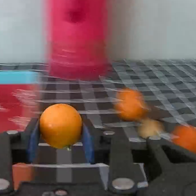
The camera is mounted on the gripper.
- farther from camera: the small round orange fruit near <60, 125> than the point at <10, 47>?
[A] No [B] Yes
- A
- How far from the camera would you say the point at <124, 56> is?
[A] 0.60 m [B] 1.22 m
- A
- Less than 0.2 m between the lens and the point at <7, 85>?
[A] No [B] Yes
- A
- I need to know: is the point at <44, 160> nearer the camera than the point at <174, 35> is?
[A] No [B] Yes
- B
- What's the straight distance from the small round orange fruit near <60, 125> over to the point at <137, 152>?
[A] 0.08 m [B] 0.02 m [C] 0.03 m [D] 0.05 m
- D
